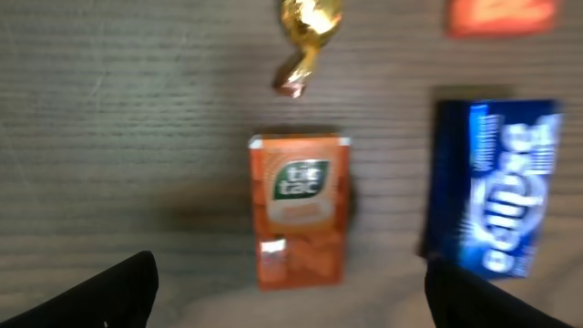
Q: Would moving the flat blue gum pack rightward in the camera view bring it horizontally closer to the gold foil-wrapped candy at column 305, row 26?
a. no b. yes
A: a. no
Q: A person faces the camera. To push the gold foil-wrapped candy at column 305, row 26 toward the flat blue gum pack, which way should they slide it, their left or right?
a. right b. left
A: b. left
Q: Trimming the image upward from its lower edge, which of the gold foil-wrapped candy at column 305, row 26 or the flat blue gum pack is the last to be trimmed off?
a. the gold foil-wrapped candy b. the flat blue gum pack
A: a. the gold foil-wrapped candy
